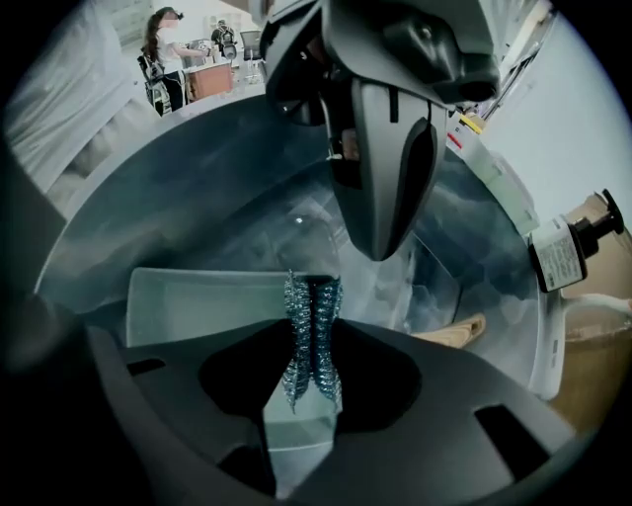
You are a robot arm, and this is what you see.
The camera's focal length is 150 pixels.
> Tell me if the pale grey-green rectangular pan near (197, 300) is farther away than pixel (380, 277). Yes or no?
No
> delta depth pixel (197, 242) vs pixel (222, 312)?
23 mm
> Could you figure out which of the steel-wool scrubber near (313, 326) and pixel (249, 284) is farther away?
Pixel (249, 284)
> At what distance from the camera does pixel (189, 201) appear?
112 mm
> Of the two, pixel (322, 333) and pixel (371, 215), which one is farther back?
Pixel (322, 333)
